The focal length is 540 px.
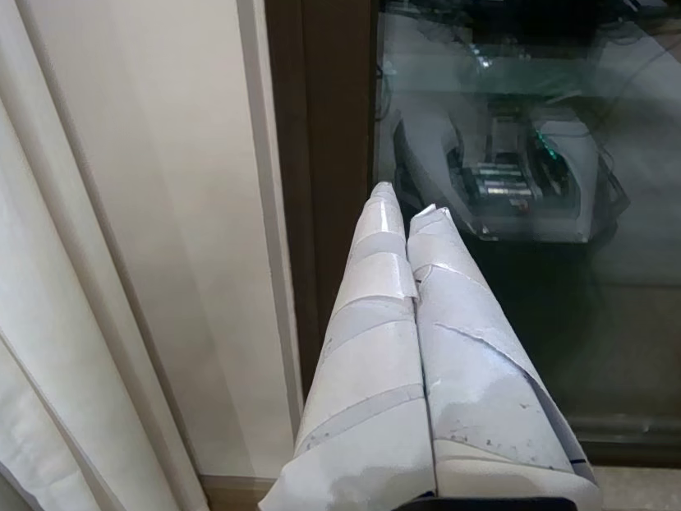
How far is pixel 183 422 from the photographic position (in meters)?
0.823

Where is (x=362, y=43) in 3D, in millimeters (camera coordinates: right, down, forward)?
(22, -207, 530)

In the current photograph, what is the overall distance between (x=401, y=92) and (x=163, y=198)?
0.272 meters

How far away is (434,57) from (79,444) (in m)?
0.544

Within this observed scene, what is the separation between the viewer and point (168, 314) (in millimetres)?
664

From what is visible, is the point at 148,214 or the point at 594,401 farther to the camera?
the point at 594,401

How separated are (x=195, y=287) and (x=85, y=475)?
0.236 m

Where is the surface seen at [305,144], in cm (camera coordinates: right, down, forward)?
(-3.9, -12.2, 59.5)

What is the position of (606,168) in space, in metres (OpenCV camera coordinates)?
(0.321, -0.105, 0.635)

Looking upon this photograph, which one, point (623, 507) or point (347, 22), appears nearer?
point (347, 22)

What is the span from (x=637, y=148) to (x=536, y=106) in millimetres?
139

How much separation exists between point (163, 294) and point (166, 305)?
0.057 ft

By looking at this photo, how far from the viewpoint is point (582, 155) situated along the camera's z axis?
0.625 metres

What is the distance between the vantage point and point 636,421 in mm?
978

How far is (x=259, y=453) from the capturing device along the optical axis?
0.868 m

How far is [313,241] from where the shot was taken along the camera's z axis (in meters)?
0.684

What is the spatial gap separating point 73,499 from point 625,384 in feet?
2.805

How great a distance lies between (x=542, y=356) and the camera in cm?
86.7

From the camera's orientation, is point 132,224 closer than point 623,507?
Yes

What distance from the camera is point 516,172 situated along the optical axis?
643mm

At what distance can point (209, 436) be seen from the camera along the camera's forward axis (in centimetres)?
84.3
